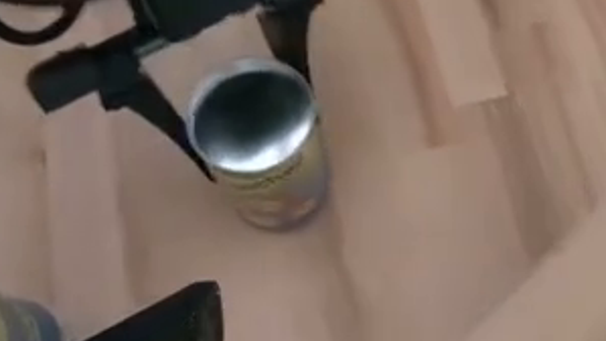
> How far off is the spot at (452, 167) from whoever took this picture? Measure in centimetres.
About 43.1 centimeters.
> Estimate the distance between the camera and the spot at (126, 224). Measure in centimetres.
About 44.7 centimeters.
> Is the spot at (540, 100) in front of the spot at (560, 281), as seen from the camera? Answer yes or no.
No.
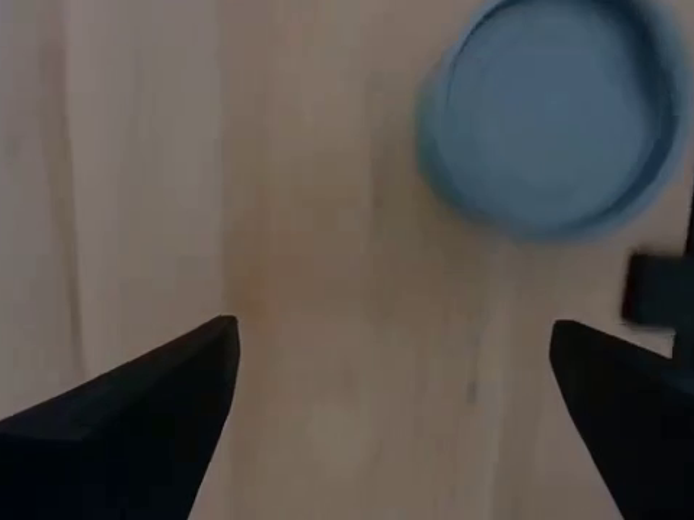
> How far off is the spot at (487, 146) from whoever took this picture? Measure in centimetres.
About 12.0 centimeters.
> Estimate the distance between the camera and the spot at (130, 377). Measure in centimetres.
About 7.5 centimeters.
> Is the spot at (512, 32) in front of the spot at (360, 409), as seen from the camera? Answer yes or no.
Yes.
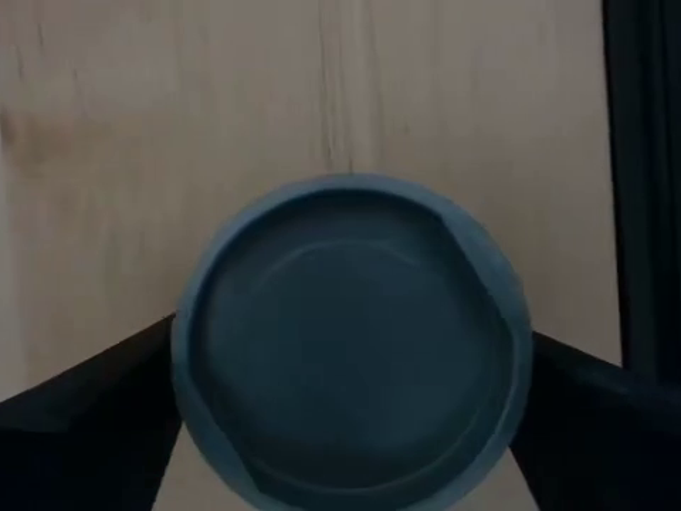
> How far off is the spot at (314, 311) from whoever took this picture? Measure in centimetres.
About 8.8 centimeters.
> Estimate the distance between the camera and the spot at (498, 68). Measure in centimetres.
About 11.7 centimeters.
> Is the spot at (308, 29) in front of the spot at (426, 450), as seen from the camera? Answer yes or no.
No.
